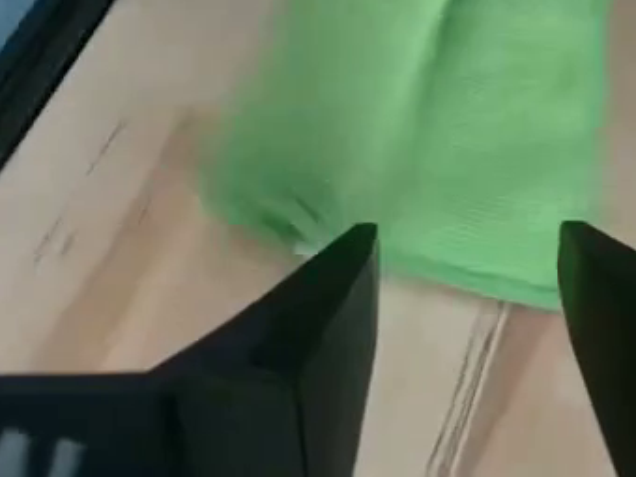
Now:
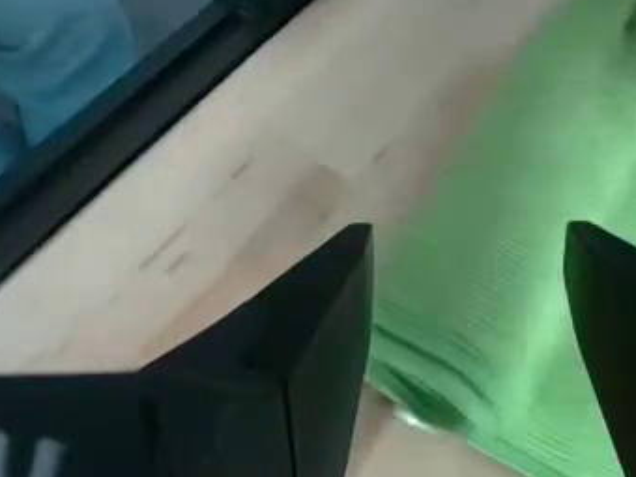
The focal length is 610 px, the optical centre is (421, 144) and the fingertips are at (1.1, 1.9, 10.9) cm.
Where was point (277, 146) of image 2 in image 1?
[145, 101]
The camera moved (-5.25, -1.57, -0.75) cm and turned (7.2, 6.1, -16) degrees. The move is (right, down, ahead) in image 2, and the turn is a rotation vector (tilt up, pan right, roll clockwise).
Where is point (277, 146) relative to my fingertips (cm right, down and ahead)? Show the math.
In image 1: (145, 101)
Lens distortion: small
Corrected for the turn = (145, 101) rotated by (-7.2, -6.1, 16) degrees = (80, 89)
Disparity in x = 80 - 277 = -197 px
Pixels from centre = 80 - 421 = -341 px
Depth = (focal length * move right - pixels from centre * move ahead) / disparity = (610 * (-5.25) - (-341) * (-0.75)) / (-197) = (-3202.5 - 255.75) / (-197) = -3458.25 / (-197) = 17.6 cm
Right of the camera = (x - centre x) * depth / focal length = (277 - 421) * 17.6 / 610 = -4.2 cm
Down from the camera = (y - centre y) * depth / focal length = (146 - 144) * 17.6 / 610 = 0.1 cm
From the fingertips = (right, down, depth) - fingertips = (-4.2, 0.1, 17.6) - (1.1, 1.9, 10.9) = (-5.3, -1.8, 6.7) cm
Between the fingers? no
